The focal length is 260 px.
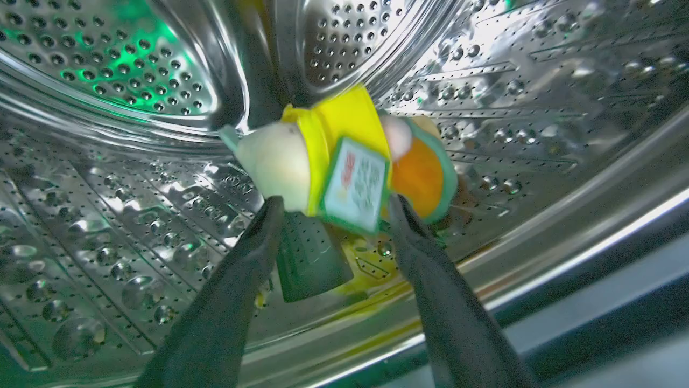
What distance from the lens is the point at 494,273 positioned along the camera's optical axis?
11.7cm

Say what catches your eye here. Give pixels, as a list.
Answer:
- washing machine [135,178]
- plush laundry [345,157]

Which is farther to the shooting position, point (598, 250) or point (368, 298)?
point (368, 298)

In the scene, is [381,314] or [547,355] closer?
[547,355]

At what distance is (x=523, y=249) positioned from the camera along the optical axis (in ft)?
0.387

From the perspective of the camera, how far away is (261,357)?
0.111 m

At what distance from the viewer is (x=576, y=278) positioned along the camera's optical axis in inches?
3.82

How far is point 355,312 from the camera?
0.413ft

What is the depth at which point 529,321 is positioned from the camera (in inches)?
3.88

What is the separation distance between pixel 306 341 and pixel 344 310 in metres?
0.023

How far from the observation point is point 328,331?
11.9cm

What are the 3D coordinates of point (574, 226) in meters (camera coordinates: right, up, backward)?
(0.102, -0.017, -0.110)

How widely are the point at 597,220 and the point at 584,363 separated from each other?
55 mm

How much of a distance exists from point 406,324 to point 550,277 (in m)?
0.062

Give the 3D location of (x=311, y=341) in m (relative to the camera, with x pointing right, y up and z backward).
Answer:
(-0.012, -0.068, -0.116)

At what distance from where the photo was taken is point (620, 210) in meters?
0.099

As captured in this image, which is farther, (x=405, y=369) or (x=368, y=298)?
(x=368, y=298)
